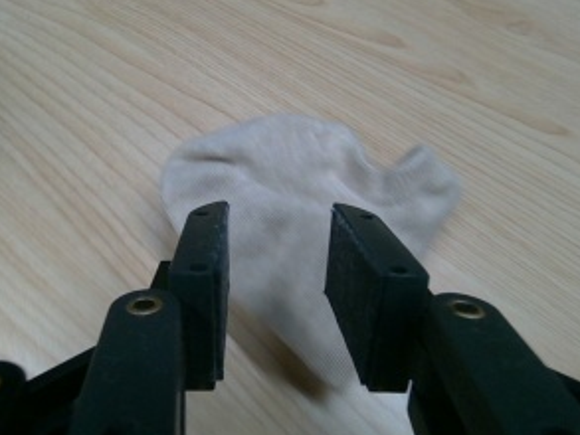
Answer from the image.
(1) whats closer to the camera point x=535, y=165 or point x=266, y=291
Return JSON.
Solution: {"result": "point x=266, y=291"}
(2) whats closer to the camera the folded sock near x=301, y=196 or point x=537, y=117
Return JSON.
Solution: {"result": "folded sock near x=301, y=196"}
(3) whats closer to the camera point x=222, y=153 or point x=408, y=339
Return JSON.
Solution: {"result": "point x=408, y=339"}
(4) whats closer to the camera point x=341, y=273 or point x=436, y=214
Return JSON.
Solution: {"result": "point x=341, y=273"}
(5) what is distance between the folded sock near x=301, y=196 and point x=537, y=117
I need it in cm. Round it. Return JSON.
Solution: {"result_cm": 13}
